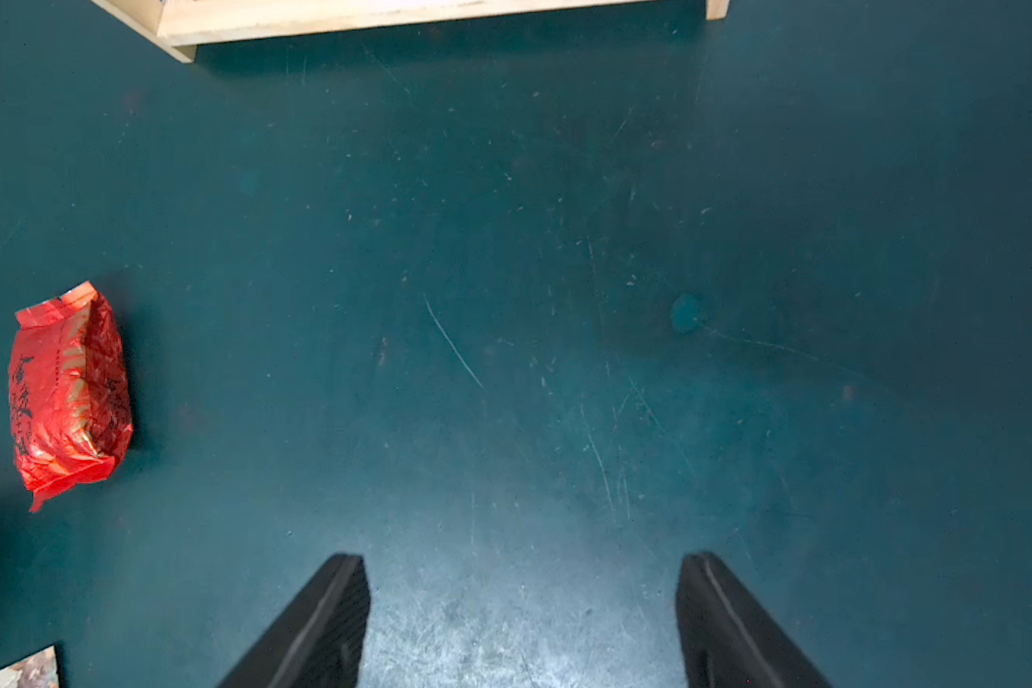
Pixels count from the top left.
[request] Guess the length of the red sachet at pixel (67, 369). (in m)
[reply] Approx. 0.092 m.
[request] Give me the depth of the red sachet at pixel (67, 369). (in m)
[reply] Approx. 0.256 m.
